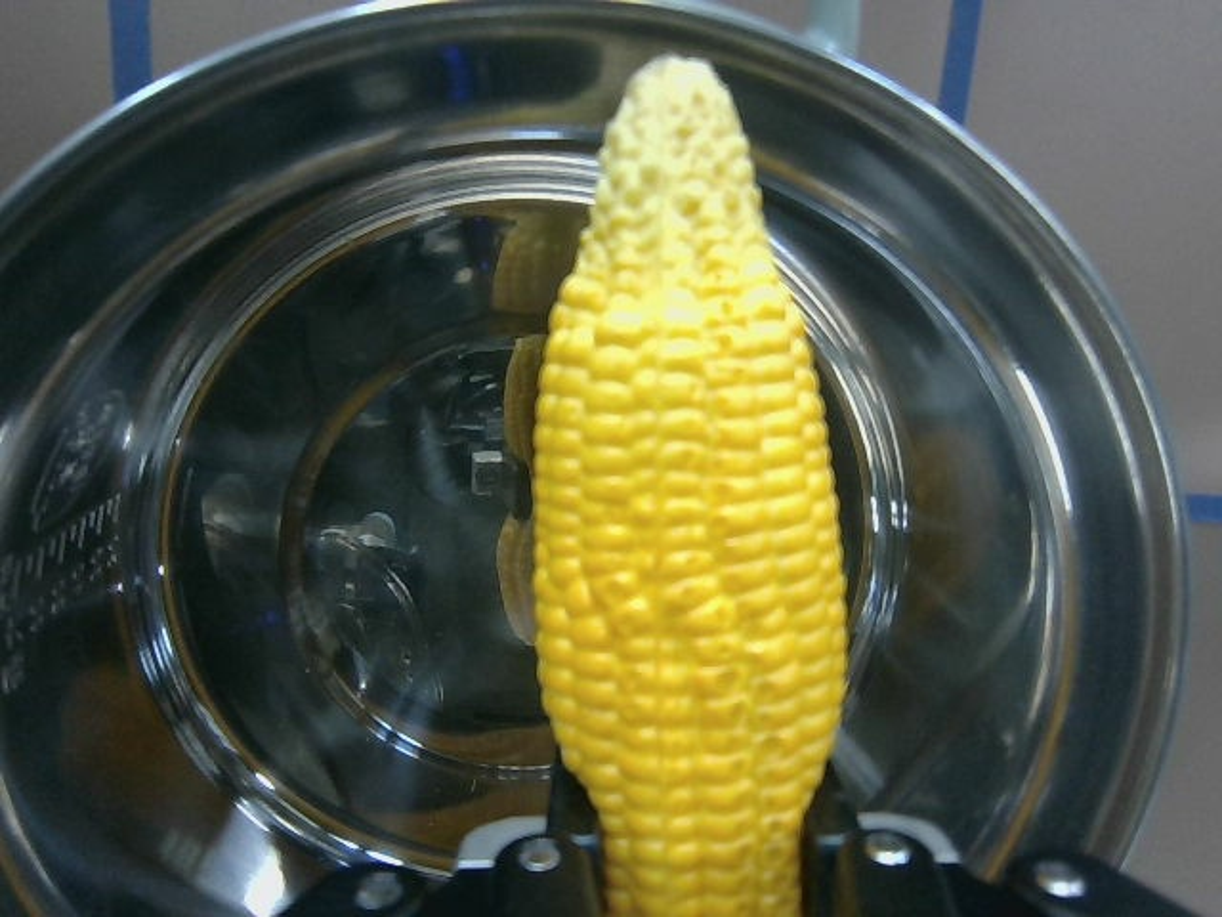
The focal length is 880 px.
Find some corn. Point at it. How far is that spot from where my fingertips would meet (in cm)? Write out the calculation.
Where the fingertips would meet: pixel (684, 779), depth ≈ 16.0 cm
Corn: pixel (690, 581), depth ≈ 11.4 cm
Ahead = object depth − fingertip depth = 11.4 − 16.0 = -4.6 cm
Right of the fingertips ≈ -0.3 cm
Down from the fingertips ≈ -4.2 cm
Total distance = √(ahead² + right² + down²) = √((-4.6)² + (-0.3)² + (-4.2)²) = 6.2 cm
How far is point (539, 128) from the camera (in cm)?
15.6
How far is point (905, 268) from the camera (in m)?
0.168
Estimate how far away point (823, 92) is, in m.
0.141
